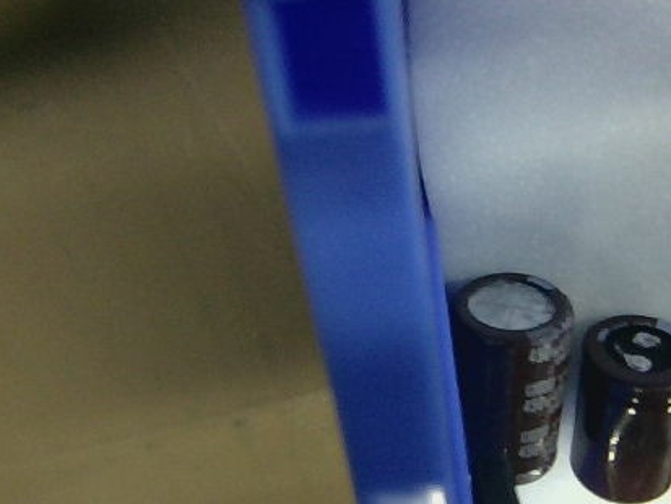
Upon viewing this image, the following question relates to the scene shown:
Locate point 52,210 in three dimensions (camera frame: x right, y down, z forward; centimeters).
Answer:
(-10.0, -1.5, 27.3)

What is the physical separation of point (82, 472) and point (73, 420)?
0.093ft

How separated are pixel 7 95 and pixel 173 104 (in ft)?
0.171

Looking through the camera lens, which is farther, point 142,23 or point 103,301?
point 103,301

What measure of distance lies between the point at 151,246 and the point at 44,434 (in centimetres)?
9.8

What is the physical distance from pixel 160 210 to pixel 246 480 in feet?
0.442

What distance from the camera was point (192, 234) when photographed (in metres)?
0.284

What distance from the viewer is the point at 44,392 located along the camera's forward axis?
306mm

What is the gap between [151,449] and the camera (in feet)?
1.068

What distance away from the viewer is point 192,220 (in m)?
0.281

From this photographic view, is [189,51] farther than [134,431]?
No

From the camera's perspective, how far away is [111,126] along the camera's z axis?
261 millimetres

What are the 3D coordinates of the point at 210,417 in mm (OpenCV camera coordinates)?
(-53, 70, 321)

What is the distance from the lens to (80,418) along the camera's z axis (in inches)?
12.35

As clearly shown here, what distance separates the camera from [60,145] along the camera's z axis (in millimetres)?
262

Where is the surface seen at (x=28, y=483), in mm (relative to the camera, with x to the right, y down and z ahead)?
(-130, 98, 327)

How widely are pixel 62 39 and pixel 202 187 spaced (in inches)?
2.59

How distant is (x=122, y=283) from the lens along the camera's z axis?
290 millimetres

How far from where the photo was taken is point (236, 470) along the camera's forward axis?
336 millimetres

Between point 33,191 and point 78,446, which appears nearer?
point 33,191

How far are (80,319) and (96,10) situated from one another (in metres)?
0.117
